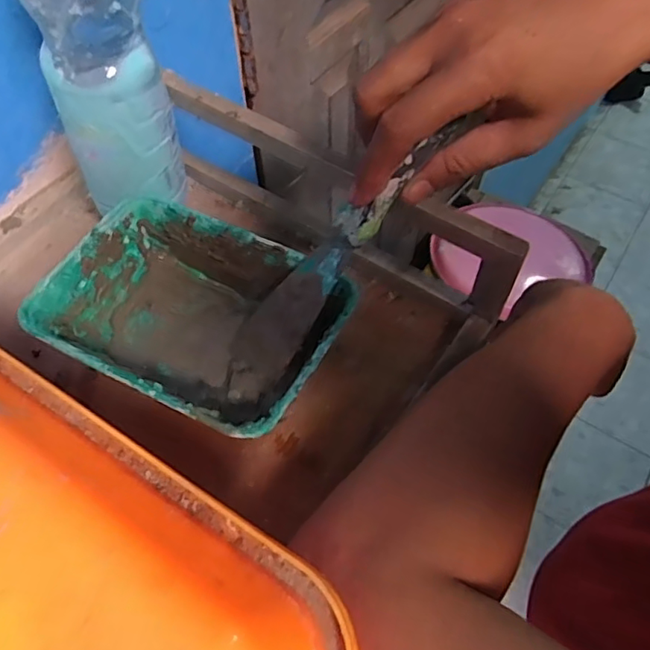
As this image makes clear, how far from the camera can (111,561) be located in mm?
139

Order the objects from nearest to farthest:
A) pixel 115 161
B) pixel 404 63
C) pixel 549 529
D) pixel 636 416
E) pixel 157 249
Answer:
1. pixel 404 63
2. pixel 115 161
3. pixel 157 249
4. pixel 549 529
5. pixel 636 416

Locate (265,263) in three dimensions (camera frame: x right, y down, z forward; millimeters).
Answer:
(-36, -38, 339)

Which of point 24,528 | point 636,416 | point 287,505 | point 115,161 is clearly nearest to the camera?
point 24,528

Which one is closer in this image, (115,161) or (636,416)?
(115,161)

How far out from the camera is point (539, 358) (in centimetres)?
29.6

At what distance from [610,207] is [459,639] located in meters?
2.60

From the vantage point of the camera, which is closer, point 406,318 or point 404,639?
point 404,639

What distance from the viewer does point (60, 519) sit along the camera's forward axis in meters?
0.14

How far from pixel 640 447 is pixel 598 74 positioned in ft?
6.58

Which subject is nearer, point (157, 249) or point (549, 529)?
point (157, 249)

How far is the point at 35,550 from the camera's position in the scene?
142 millimetres

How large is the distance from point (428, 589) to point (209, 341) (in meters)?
0.20

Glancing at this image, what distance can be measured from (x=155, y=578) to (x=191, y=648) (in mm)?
19

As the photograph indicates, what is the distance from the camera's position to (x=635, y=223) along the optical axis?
7.785 ft

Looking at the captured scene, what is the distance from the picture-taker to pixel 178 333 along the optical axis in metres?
0.35

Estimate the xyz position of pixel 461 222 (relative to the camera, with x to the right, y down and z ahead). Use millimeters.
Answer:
(73, -55, 298)

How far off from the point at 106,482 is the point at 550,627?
0.33m

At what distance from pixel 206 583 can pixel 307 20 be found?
0.60 m

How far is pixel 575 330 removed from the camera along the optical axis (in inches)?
12.45

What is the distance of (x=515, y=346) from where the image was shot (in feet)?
1.00

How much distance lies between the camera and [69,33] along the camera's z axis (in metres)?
0.28

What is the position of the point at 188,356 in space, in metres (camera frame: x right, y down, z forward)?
(-0.082, 0.019, 0.336)
